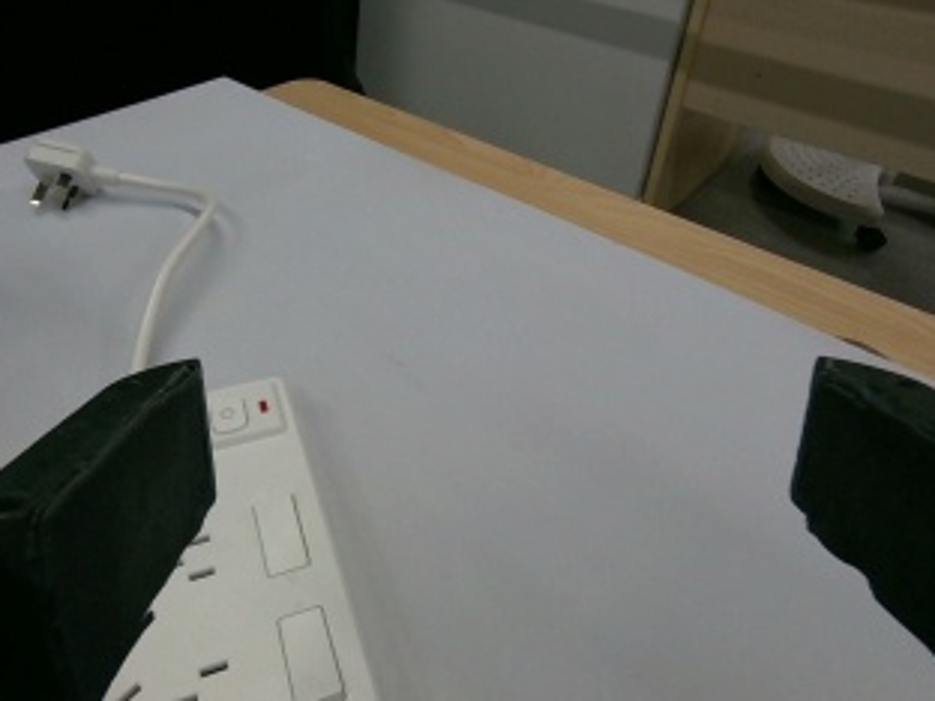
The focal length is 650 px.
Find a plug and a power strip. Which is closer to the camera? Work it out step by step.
Plug: at (61, 163), depth ~ 39.6 cm
Power strip: at (250, 636), depth ~ 19.0 cm
Depths: 19.0 < 39.6
Closer to the camera: power strip
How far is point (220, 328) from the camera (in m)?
0.331
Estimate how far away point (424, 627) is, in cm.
21.9
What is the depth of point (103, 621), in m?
0.065
